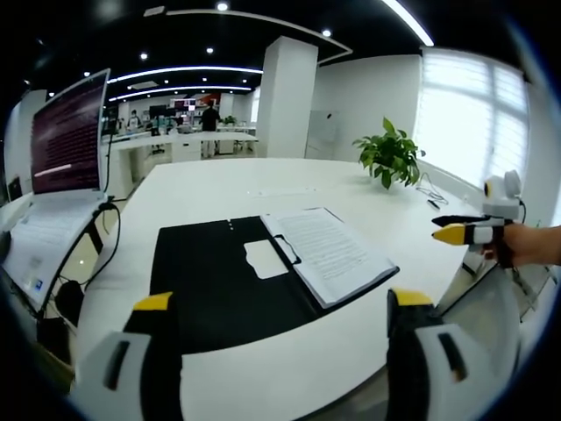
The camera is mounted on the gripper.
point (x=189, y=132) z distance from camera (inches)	125.5
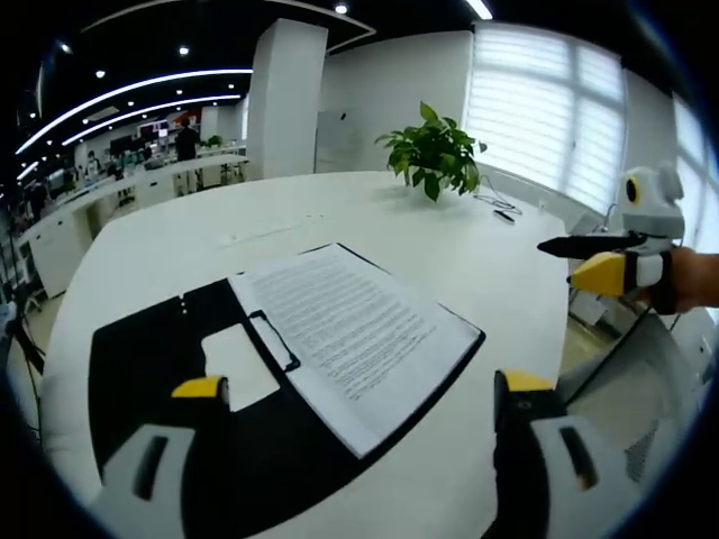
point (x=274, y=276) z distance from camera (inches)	12.8
